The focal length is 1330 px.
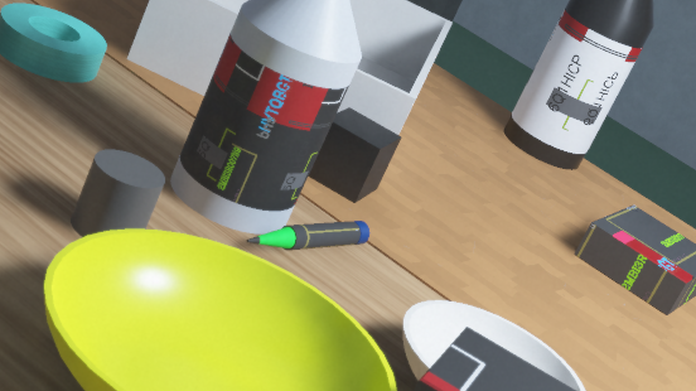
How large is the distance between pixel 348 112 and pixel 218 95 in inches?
5.76

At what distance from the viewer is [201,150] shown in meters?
0.711

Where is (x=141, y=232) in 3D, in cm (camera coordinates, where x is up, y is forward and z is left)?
(-1.6, 59.3, 9.1)

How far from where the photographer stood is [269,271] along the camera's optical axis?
2.020ft

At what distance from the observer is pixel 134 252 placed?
1.943ft

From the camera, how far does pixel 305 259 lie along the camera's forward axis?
72.1 centimetres

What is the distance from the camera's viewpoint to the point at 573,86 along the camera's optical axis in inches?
40.12

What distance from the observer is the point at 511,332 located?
0.690 metres

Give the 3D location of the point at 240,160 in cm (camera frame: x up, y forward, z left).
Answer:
(1.8, 70.1, 5.7)

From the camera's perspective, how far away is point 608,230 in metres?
0.878

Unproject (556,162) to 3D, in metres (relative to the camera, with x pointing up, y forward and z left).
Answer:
(0.026, 1.044, -0.165)

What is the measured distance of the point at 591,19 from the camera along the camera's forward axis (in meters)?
1.003

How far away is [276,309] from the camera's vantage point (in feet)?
2.010
